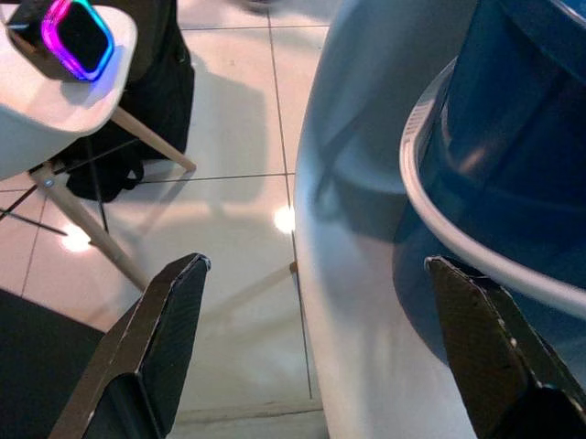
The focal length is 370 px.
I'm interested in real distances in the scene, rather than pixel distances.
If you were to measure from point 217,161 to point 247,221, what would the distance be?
0.727ft

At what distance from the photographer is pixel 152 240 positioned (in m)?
0.89

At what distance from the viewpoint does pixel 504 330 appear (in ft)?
0.24

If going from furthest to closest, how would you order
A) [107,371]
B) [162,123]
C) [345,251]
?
[162,123]
[345,251]
[107,371]

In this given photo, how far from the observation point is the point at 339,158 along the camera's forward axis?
1.215ft

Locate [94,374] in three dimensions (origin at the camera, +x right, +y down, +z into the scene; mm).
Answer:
(-36, 28, 66)

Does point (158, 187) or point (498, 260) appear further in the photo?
point (158, 187)

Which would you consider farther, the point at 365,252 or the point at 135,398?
the point at 365,252

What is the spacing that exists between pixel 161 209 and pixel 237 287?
0.30 metres

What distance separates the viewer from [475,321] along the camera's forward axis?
8.4 centimetres

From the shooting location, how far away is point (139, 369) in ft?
0.22

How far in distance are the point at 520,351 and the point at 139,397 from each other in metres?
0.07

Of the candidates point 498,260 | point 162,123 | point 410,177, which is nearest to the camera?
point 498,260

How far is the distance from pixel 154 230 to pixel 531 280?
86.3 cm

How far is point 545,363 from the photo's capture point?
68 millimetres

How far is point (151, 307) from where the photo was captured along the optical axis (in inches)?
3.12

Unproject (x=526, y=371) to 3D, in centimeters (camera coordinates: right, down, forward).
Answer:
(4.2, 2.8, 6.7)

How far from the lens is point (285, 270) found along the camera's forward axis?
2.800 ft

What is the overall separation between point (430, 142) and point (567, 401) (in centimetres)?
25.1

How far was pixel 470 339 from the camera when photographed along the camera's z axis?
0.09 m

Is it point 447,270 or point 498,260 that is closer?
point 447,270

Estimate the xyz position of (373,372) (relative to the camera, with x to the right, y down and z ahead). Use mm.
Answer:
(62, 126, 303)

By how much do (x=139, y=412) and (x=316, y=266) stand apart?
27.2cm
